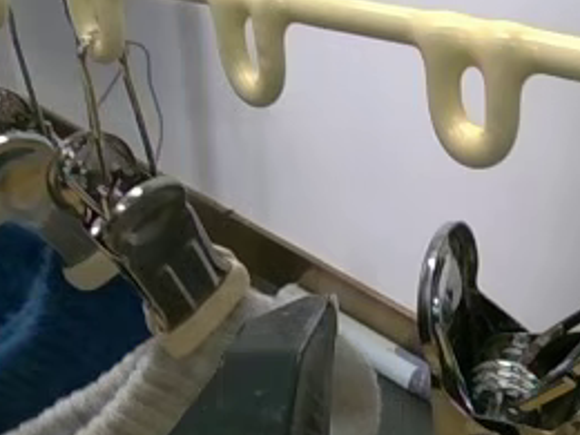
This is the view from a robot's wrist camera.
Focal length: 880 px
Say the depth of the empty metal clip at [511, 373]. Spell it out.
Ten centimetres.

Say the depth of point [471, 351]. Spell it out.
Ten centimetres.

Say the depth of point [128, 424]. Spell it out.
Seventeen centimetres.

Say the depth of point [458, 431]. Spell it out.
Ten centimetres.

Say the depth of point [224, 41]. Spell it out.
Thirteen centimetres.

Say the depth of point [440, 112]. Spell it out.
Eleven centimetres.

